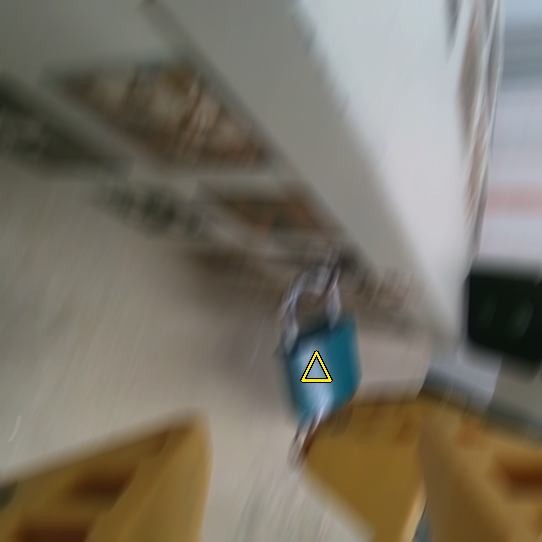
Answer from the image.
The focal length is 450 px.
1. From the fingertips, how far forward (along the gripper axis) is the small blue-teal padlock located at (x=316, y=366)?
3.5 centimeters.
